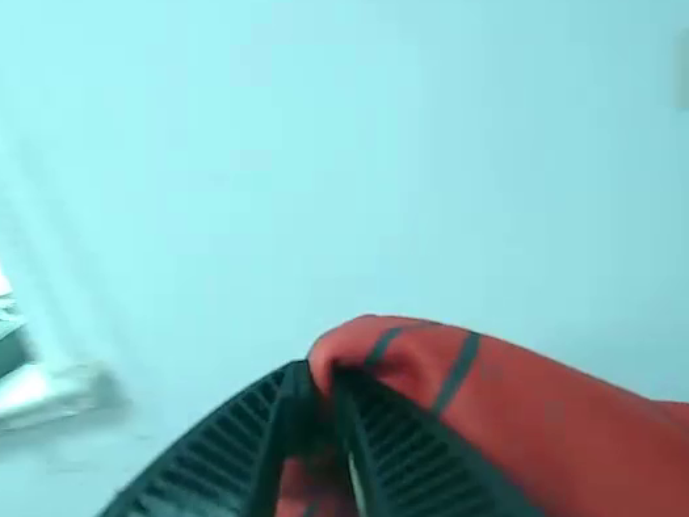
> What's the distance to point (x=264, y=330) from the camera position (millimeters)? Roughly is fine. Tell me briefly.
About 532 mm.
> Estimate depth: point (x=40, y=364). (in millimeters) Roughly is fine. Tell me briefly.
Estimated at 549 mm.
> As seen in the photo, which lies farther from the camera: point (x=515, y=89) or point (x=162, y=406)? Tell me briefly.
That would be point (x=162, y=406).
